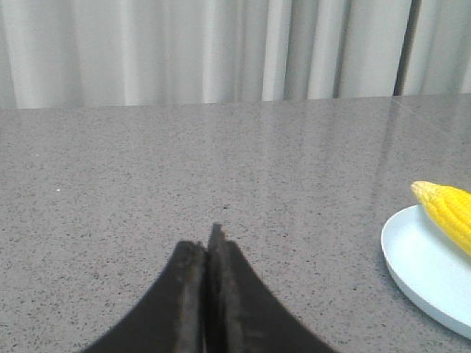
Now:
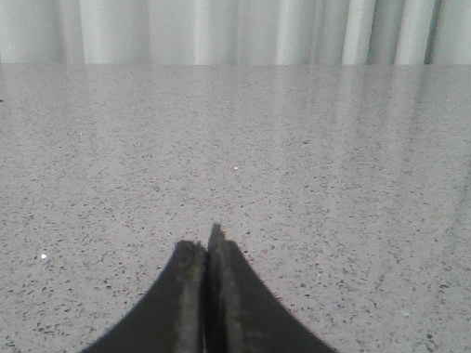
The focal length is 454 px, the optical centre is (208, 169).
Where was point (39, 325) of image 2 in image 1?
out of view
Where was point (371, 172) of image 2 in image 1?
[277, 241]
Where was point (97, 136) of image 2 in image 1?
[36, 212]
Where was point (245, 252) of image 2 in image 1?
hidden
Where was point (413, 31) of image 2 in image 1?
[322, 70]
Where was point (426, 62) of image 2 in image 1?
[335, 96]
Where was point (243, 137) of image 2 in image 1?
[172, 204]
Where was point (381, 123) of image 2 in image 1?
[290, 179]
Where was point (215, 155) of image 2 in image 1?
[146, 230]
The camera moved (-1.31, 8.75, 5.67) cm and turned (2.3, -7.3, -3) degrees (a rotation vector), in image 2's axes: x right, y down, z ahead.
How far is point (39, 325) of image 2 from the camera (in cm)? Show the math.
Match in image 1: out of view, so can't triangulate
Estimated depth ~ 20.9 cm
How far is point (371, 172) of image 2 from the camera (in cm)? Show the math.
Match in image 1: (277, 241)
Lens distortion: small
With the camera's turn undone = (277, 241) rotated by (-2.3, 7.3, 3) degrees = (334, 267)
Parallax in y = 267 - 172 = 95 px
Pixels from centre = 267 - 169 = 98 px
Depth = (focal length * move down - pixels from centre * move ahead) / parallax = (454 * 8.75 - 98 * 5.67) / 95 = (3972.5 - 555.66) / 95 = 3416.84 / 95 = 36.0 cm
